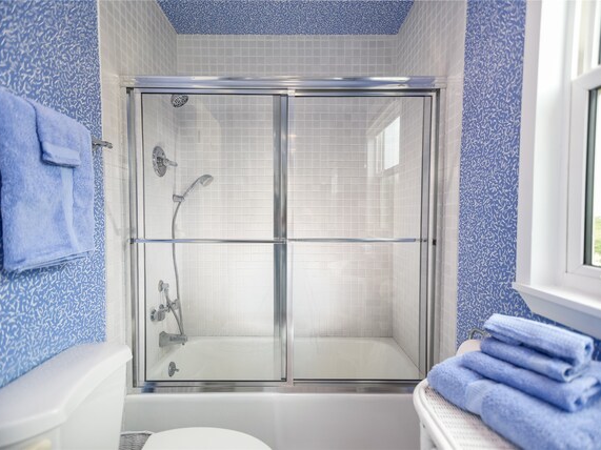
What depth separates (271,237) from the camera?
1.77 m

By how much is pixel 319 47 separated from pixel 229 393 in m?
2.33

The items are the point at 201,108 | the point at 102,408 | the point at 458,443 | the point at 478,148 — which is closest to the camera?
the point at 458,443

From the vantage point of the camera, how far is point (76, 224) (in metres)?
1.16

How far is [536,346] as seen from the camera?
74 cm

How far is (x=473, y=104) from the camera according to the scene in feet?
4.64

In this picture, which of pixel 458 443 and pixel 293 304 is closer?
pixel 458 443

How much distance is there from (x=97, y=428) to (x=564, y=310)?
53.7 inches

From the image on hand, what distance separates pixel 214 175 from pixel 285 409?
1.23 m

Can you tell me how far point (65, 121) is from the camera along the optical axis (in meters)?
1.09

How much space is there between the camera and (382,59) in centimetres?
255

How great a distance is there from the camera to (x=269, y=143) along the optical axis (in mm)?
1746

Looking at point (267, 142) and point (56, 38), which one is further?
point (267, 142)

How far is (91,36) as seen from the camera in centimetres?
141

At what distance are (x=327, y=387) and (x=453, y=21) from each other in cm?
186

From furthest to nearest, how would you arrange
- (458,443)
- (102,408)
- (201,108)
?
(201,108)
(102,408)
(458,443)

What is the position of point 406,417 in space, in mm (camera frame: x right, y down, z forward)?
(518, 943, 1692)

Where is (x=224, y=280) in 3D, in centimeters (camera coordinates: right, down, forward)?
(-41, 30, 185)

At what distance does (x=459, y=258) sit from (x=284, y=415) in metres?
1.12

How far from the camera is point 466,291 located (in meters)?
1.48

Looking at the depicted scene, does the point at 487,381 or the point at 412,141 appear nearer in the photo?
the point at 487,381

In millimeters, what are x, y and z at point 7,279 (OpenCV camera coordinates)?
(-865, 160, 1007)

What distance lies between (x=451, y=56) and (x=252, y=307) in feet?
5.21
